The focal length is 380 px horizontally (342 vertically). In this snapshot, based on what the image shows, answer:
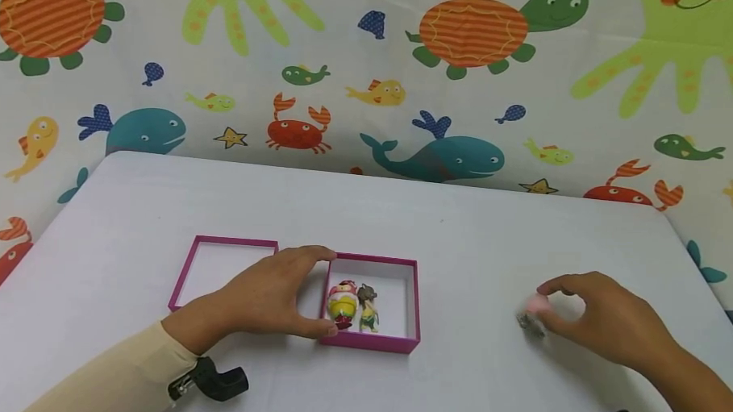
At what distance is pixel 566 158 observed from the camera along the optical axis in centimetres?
68.7

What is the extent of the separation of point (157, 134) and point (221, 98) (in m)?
0.154

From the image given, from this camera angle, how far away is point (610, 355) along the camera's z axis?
42.8cm

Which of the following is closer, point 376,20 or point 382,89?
point 376,20

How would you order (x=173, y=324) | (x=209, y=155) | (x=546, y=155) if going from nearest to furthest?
(x=173, y=324), (x=546, y=155), (x=209, y=155)

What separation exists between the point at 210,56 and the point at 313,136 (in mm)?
253

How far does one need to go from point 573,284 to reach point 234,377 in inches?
15.62

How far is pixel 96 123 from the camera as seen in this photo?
607 mm

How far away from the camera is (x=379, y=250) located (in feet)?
1.948

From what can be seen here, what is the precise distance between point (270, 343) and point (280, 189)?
0.958 ft

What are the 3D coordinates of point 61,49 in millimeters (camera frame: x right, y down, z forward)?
(-438, -250, 497)

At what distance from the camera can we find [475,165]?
752 mm

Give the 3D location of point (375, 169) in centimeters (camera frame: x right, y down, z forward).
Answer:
(1.9, -8.9, 83.4)

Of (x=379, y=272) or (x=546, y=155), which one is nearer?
(x=379, y=272)

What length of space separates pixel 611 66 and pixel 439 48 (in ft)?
0.780

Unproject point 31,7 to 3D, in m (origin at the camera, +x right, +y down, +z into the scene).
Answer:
(-0.428, -0.283, 0.437)

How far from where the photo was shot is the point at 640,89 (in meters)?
0.575

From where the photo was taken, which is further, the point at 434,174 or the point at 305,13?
the point at 434,174

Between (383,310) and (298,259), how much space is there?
154 mm

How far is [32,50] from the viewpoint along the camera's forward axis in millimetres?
464

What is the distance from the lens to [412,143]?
744mm

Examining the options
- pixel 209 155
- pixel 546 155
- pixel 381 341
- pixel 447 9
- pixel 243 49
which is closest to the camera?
pixel 381 341

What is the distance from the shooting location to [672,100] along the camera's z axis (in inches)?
22.67
